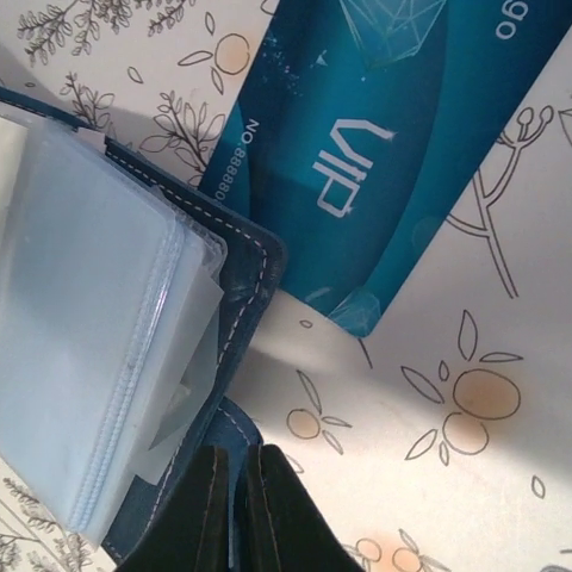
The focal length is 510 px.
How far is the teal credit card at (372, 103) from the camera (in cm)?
10.9
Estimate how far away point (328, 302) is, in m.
0.117
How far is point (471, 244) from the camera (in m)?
0.102
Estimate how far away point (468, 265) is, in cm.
10.3
